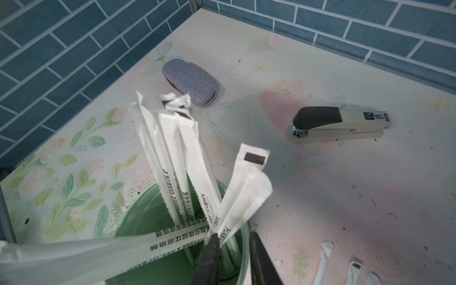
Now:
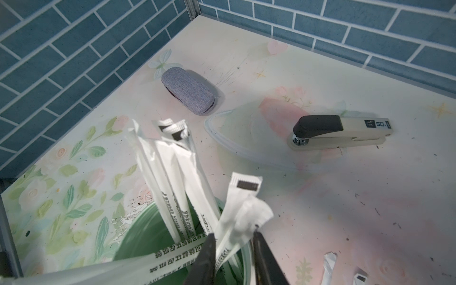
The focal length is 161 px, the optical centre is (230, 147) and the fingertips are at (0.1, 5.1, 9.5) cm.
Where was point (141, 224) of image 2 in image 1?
[141, 205]
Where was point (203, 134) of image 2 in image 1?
[203, 125]
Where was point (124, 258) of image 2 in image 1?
[124, 236]
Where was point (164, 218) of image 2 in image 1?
[164, 198]
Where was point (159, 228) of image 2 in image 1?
[160, 212]
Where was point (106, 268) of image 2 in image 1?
[107, 242]
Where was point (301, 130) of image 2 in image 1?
[300, 121]
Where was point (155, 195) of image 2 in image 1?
[156, 173]
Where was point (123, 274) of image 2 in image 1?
[123, 250]
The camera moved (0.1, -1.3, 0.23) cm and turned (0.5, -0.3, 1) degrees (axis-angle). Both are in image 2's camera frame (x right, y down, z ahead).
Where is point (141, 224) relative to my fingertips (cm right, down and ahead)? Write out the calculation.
Same point in image 1: (141, 205)
Lens distortion: small, but non-square pixels can throw off triangulation
Depth by eye ≈ 13.9 cm
Right of the camera ≈ -7.7 cm
Down from the camera ≈ 6.2 cm
Offset = (right, down, depth) - fingertips = (-7.7, 6.2, 13.9) - (0.1, 5.1, 9.5) = (-7.8, 1.1, 4.4) cm
If I closed now, would that point be between the fingertips? no
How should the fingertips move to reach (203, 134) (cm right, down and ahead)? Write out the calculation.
Same point in image 1: (203, 125)
Lens distortion: small
With the camera's turn undone = (203, 125) rotated by (-0.5, 0.3, -1) degrees = (204, 127)
Shift in y = 127 - 134 = -7 px, too small to triangulate
Depth by eye ≈ 34.4 cm
Right of the camera = (x - centre x) × depth / focal length = (203 - 230) × 34.4 / 161 = -5.8 cm
Down from the camera = (y - centre y) × depth / focal length = (134 - 147) × 34.4 / 161 = -2.8 cm
Offset = (right, down, depth) - fingertips = (-5.8, -2.8, 34.4) - (0.1, 5.1, 9.5) = (-5.9, -7.9, 24.9) cm
If I closed now, would that point be between the fingertips? no
